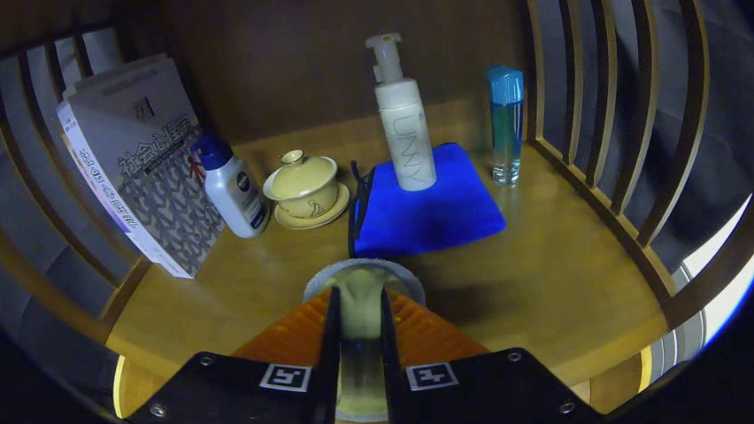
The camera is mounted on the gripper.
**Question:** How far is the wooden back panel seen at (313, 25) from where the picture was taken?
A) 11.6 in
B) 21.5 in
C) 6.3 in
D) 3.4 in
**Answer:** A

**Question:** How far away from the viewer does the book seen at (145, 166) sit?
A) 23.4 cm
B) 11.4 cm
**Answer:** A

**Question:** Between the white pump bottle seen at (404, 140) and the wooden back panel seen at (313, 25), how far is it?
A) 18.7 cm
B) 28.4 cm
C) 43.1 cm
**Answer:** A

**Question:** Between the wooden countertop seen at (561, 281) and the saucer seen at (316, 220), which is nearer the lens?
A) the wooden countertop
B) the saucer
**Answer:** A

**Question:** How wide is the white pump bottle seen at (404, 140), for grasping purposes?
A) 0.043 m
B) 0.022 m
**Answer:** A

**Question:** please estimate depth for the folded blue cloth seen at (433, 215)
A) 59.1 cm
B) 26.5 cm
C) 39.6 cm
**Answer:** B

